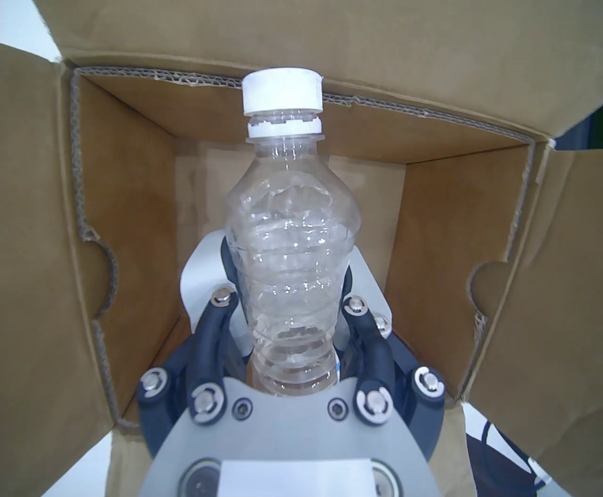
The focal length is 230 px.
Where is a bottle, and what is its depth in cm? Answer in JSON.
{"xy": [292, 218], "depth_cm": 8.7}
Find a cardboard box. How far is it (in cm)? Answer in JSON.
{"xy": [486, 258], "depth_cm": 19.1}
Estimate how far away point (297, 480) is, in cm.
4.5
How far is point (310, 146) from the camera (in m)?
0.094
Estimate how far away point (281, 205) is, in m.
0.087
